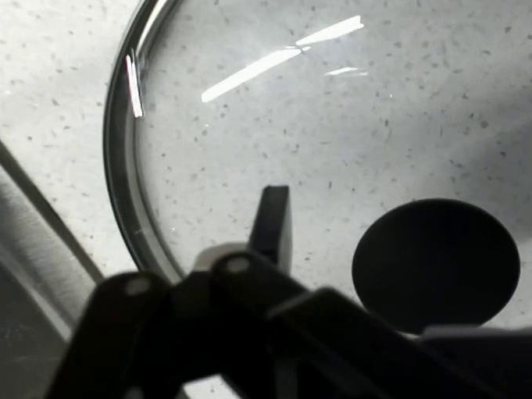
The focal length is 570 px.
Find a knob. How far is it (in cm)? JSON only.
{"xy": [436, 264], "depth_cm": 19.6}
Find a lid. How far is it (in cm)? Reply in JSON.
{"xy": [426, 37], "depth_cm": 22.9}
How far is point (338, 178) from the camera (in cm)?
26.0
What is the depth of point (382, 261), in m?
0.196
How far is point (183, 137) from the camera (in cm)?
25.6
